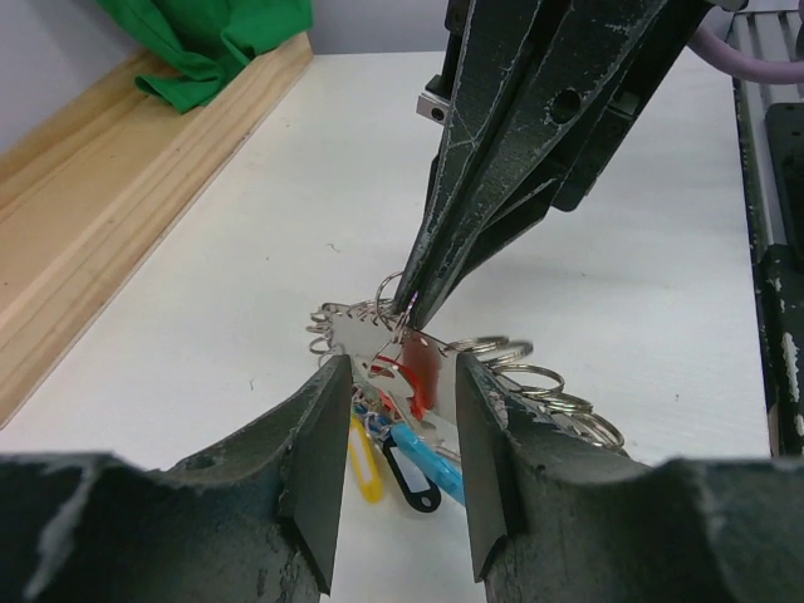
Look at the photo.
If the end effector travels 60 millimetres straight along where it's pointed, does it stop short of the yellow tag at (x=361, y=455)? no
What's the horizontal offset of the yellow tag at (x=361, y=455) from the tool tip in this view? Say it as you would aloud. left by twenty-five millimetres
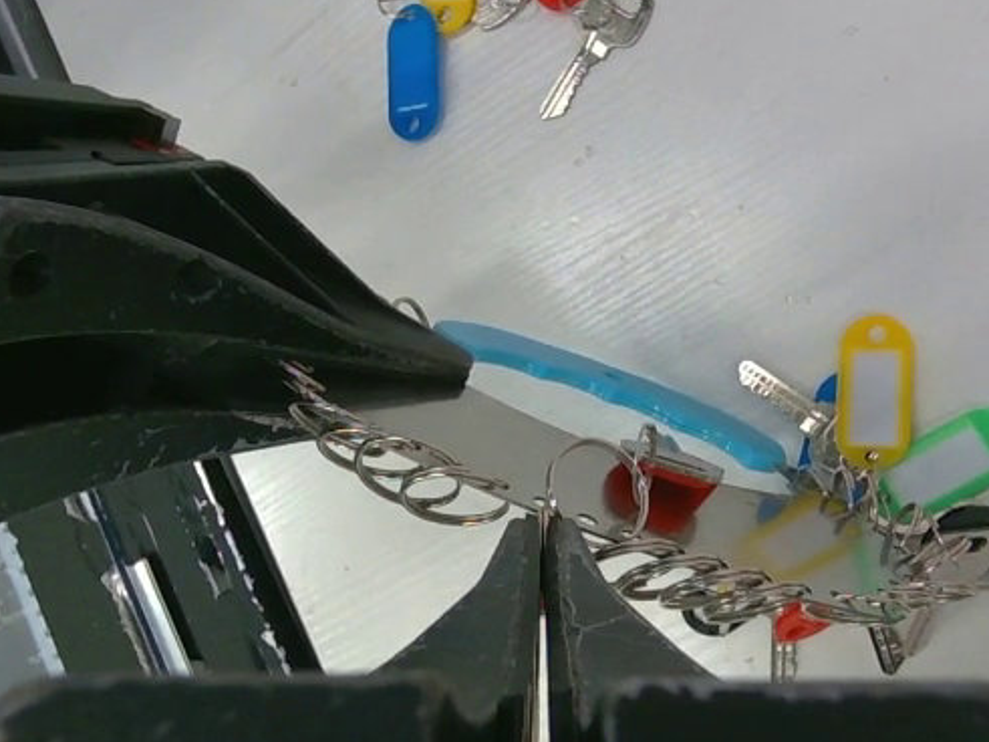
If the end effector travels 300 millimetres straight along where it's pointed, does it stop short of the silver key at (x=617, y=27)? no
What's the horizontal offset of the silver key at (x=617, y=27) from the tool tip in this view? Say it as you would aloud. right by twenty-four millimetres
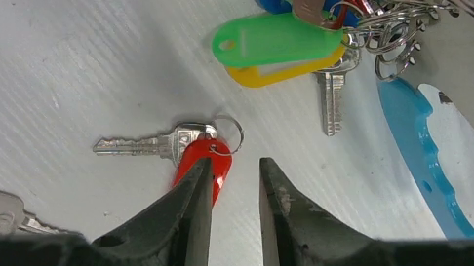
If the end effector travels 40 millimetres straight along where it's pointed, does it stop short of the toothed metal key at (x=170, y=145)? no
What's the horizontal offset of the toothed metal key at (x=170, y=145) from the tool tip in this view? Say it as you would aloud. left by twenty-eight millimetres
